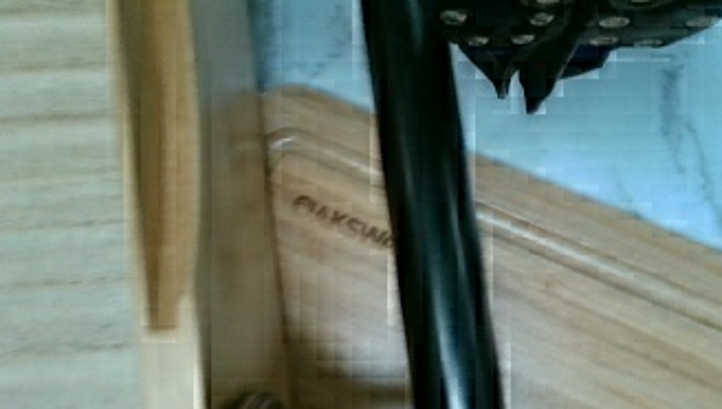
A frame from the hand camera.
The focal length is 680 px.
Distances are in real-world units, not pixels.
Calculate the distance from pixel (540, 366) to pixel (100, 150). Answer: 0.160 m
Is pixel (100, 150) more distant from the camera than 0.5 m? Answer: Nope
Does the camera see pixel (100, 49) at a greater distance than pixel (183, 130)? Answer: Yep
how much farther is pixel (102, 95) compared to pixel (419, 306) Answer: 0.068 m
